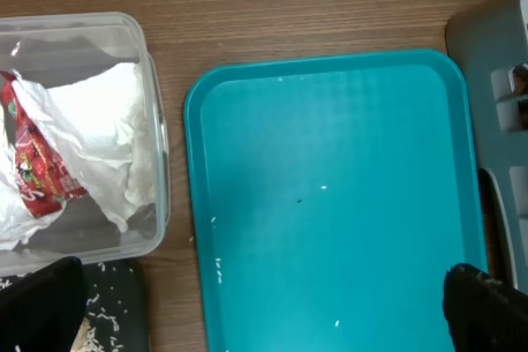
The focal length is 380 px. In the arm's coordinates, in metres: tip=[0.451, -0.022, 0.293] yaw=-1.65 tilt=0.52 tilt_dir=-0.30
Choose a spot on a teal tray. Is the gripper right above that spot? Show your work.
Teal tray: pixel (337, 209)
Spot straight below the gripper: (230, 191)
Gap right in the picture ~ 0.112 m
Gap up in the picture ~ -0.018 m
Picture right, in the arm's axes = (cos(yaw), sin(yaw)) = (cos(-1.65), sin(-1.65)) = (-0.079, -0.997)
Picture up, in the arm's axes = (-sin(yaw), cos(yaw)) = (0.997, -0.079)
Move = gap right * picture right + gap up * picture up = 0.112 * (-0.079, -0.997) + (-0.018) * (0.997, -0.079) = (-0.027, -0.110) m
New position = tip + move = (0.451, -0.022) + (-0.027, -0.110) = (0.424, -0.132) m
Distance to move = sqrt((-0.027)**2 + (-0.110)**2) = 0.113 m
Lined up (within 0.02 m)? 0.113 >= 0.02, so no
